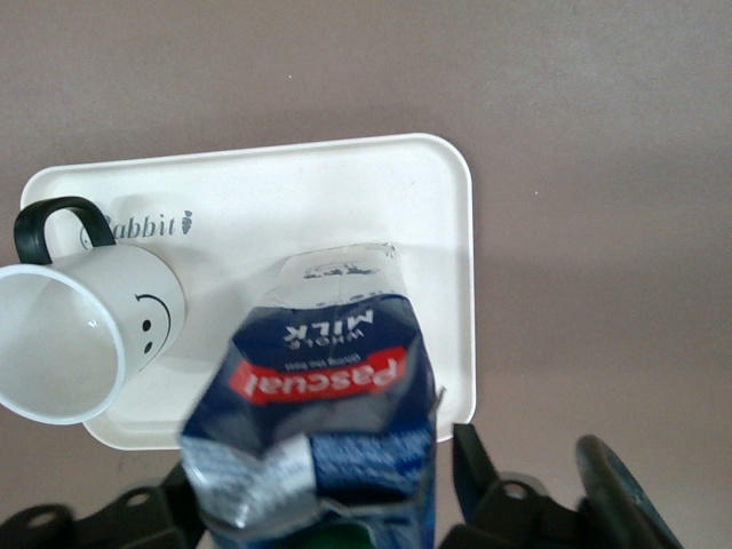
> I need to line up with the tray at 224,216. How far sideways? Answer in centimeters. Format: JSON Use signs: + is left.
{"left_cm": 8.4}
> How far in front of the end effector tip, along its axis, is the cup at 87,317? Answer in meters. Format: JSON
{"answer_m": 0.126}
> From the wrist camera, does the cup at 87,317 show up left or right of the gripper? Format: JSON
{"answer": "left"}
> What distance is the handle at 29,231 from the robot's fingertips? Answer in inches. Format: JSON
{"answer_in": 8.2}
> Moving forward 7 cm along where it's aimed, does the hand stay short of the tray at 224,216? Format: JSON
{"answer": true}
